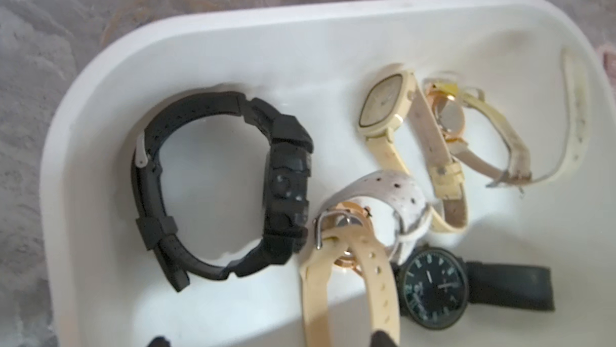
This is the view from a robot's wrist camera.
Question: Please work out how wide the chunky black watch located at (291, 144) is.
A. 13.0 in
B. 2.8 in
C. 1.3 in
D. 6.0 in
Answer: B

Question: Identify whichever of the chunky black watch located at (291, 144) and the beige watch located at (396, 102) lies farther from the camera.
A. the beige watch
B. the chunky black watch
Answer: A

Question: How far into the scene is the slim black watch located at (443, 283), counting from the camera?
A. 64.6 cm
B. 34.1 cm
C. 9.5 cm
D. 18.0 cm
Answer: D

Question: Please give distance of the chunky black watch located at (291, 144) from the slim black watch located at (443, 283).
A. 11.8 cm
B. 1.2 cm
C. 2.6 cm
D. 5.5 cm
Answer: A

